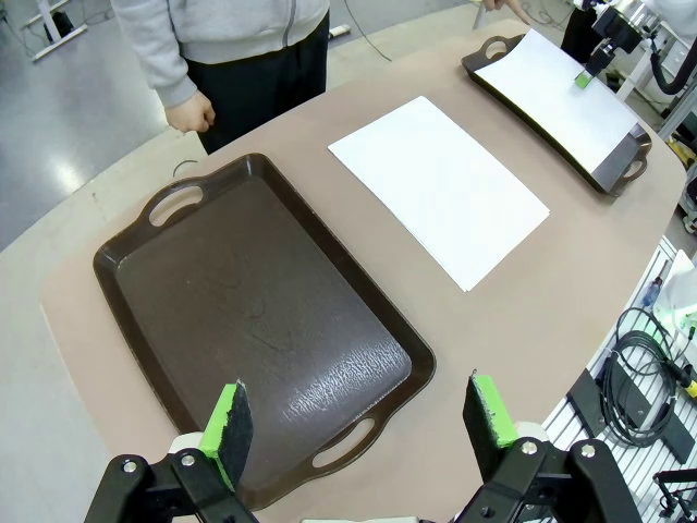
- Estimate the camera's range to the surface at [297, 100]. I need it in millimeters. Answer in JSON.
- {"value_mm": 834}
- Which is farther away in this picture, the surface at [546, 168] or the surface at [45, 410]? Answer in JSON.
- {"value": "surface at [45, 410]"}
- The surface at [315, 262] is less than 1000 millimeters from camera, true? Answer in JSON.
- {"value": true}
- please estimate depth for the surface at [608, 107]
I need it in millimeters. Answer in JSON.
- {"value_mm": 679}
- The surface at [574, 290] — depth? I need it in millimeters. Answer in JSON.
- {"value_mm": 517}
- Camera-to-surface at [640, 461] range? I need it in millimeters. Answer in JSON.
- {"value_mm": 538}
